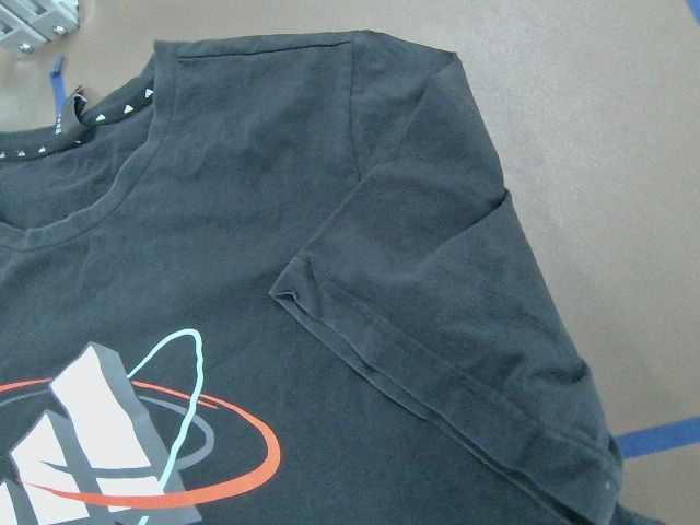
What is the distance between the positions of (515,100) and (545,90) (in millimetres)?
16

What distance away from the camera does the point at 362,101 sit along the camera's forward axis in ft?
0.984

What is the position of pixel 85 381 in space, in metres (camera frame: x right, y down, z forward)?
(-0.162, 0.074, 0.309)

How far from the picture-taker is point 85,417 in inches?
11.94

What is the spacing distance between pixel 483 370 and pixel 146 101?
29.1cm

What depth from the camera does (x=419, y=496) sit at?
23.5 cm

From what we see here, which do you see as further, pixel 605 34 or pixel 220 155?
pixel 220 155

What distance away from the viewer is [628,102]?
0.256 m

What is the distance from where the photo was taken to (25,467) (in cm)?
30.7

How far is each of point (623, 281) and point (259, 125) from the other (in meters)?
0.222

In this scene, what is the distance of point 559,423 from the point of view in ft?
0.654

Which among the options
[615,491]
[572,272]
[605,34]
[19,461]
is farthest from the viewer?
[19,461]

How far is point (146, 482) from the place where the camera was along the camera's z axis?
281 mm

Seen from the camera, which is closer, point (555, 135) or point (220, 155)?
point (555, 135)

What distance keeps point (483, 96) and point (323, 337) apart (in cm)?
15.9

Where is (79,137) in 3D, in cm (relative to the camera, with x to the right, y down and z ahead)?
(-19.1, -8.7, 35.5)

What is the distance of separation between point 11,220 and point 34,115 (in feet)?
0.282

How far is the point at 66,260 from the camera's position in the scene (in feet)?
1.099

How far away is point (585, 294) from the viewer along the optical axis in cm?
23.9

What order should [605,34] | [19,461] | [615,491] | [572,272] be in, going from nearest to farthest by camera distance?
[615,491] → [572,272] → [605,34] → [19,461]

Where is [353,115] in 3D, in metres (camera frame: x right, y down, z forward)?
(0.001, -0.086, 0.299)
